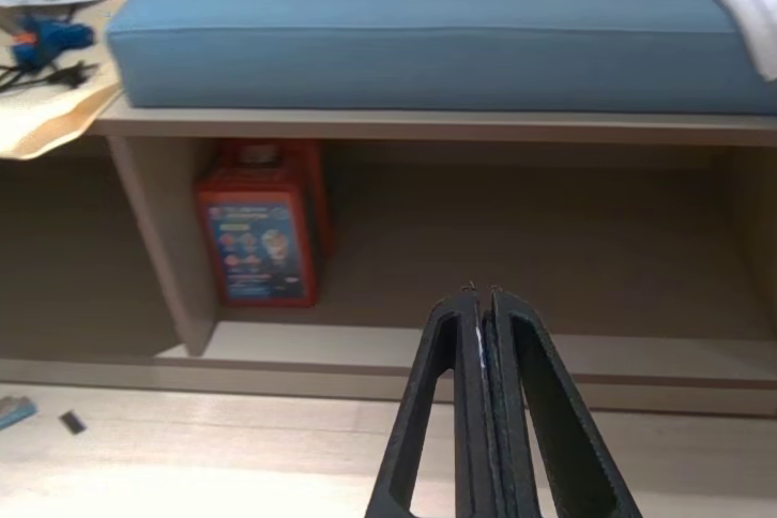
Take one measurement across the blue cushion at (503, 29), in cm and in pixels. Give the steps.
Physical size: about 58.3 cm
Edge pixels: (110, 24), (738, 32)
Size in pixels = sqrt((738 - 110)^2 + (32 - 24)^2) = 628 px
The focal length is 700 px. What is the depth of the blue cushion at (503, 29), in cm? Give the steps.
Depth = focal length * physical size / size in pixels = 700 * 58.3 / 628 = 65.0 cm
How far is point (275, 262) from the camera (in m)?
0.948
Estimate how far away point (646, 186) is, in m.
1.184
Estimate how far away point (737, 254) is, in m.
1.062
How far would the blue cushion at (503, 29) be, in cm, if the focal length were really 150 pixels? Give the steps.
Depth = focal length * physical size / size in pixels = 150 * 58.3 / 628 = 13.9 cm
